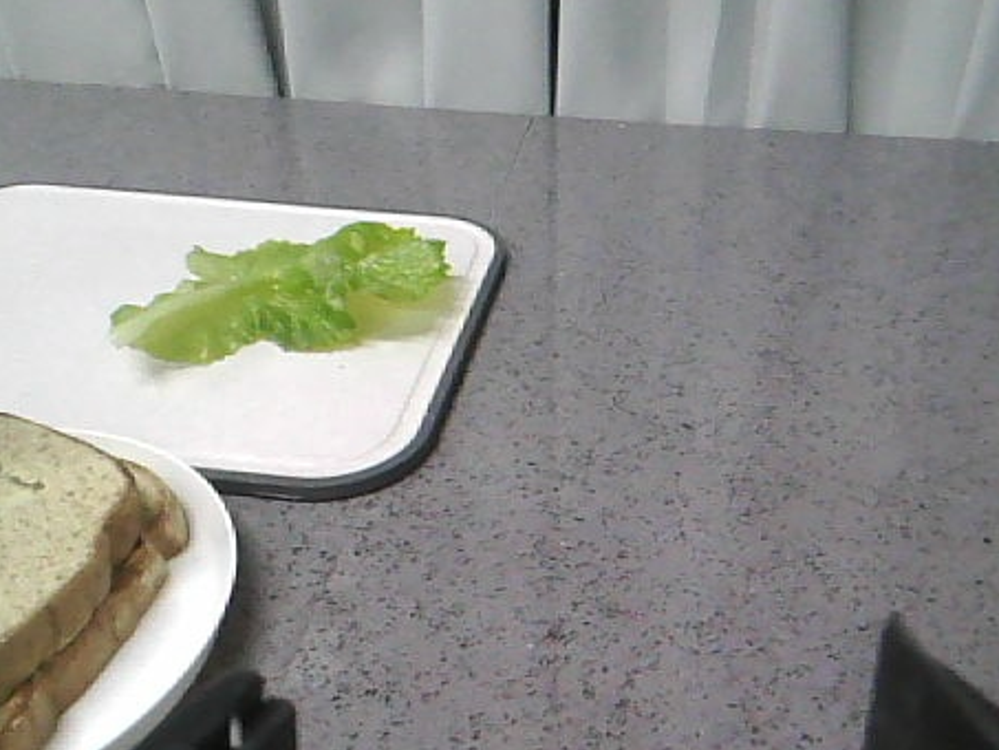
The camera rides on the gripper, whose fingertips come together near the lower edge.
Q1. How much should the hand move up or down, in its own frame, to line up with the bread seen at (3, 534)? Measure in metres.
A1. down by 0.076 m

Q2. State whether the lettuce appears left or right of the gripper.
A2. left

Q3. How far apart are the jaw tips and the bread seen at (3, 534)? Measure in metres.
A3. 0.288 m

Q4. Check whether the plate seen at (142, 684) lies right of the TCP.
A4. no

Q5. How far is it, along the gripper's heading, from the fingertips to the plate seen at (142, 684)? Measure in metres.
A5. 0.186 m

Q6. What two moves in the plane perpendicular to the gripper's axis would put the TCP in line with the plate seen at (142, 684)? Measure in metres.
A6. left by 0.129 m, then down by 0.114 m

